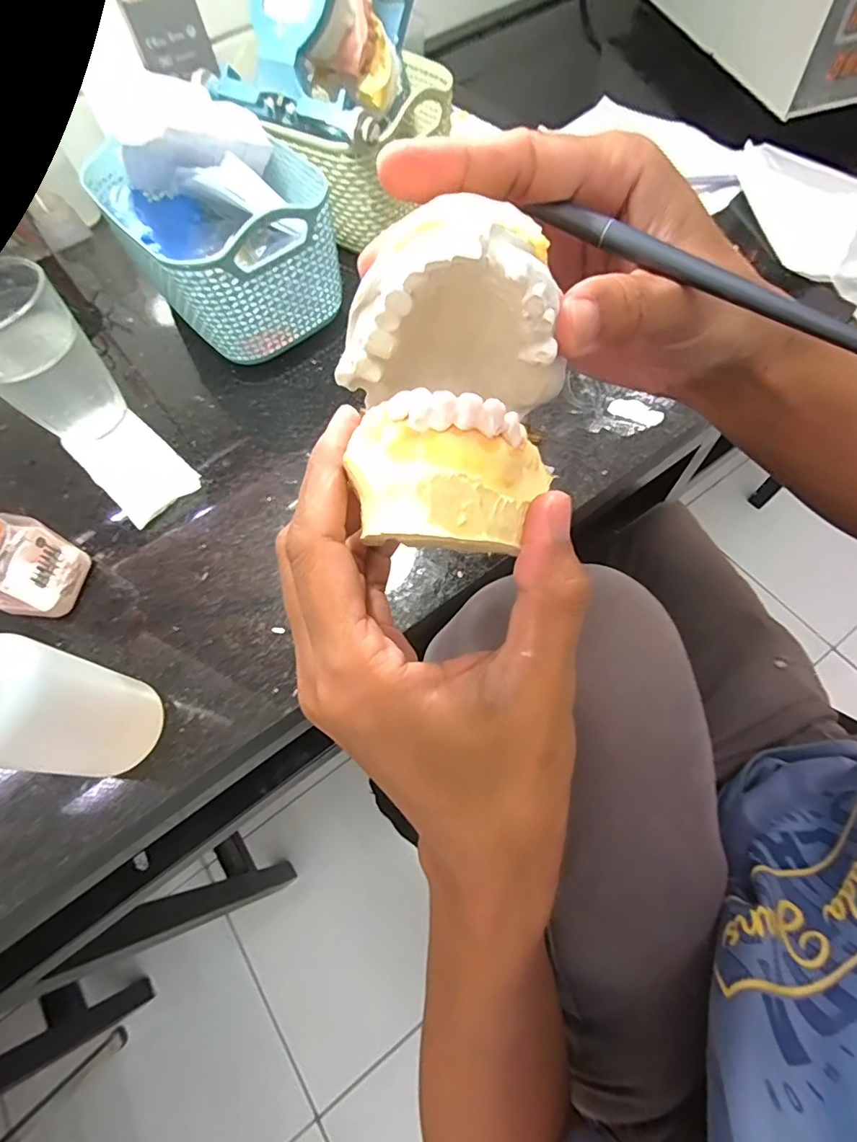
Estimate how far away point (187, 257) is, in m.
0.31
